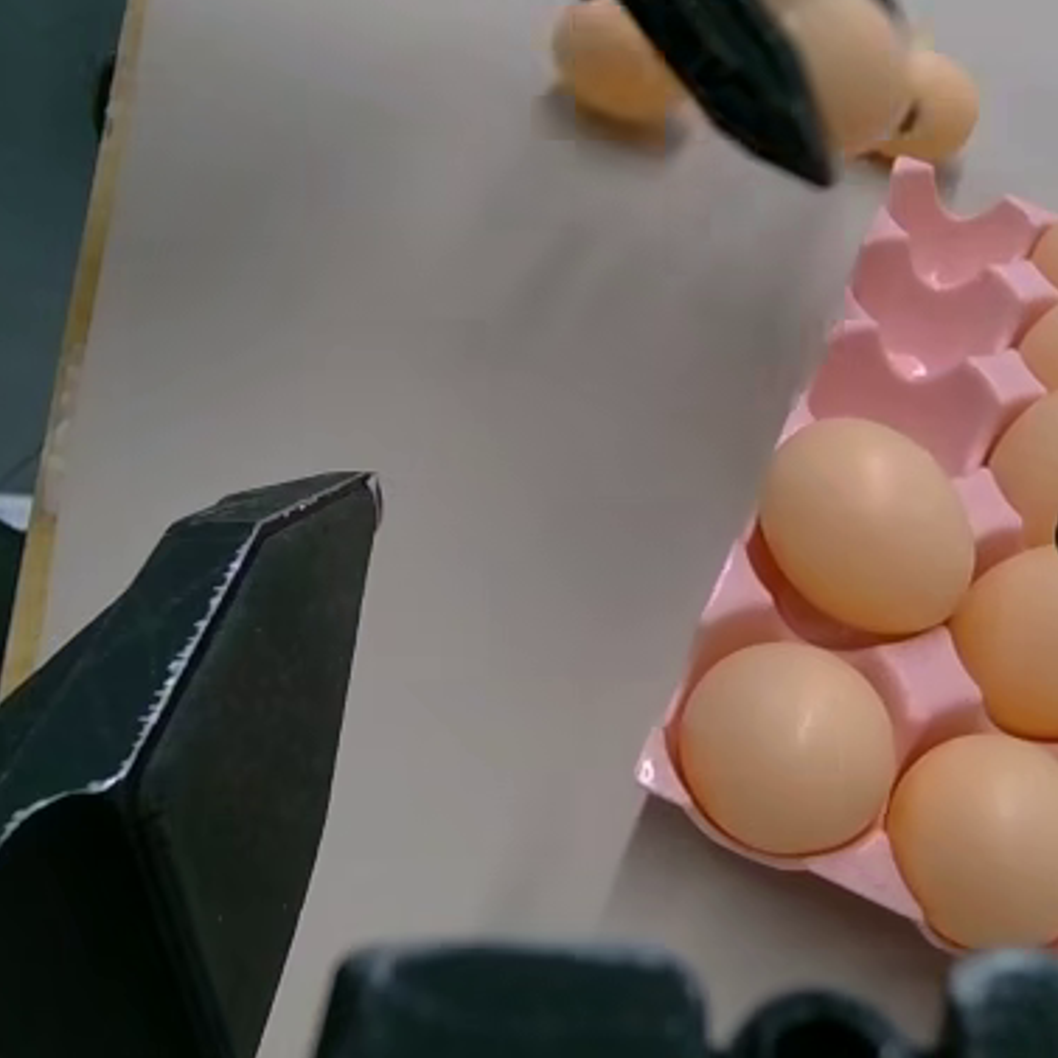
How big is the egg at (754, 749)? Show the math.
Physical size ≈ 4.0 cm
Endpoints: (677, 749), (893, 749)
Size in pixels = 893 − 677 = 216 px
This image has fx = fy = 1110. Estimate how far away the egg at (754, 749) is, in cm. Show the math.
Distance = focal length × physical size ÷ size in pixels = 1110 × 4.0 ÷ 216 = 20.6 cm
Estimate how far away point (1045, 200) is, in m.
0.40
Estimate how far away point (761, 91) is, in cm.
23.9
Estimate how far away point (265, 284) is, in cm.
29.1
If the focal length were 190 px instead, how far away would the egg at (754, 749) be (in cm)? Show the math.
Distance = focal length × physical size ÷ size in pixels = 190 × 4.0 ÷ 216 = 3.5 cm
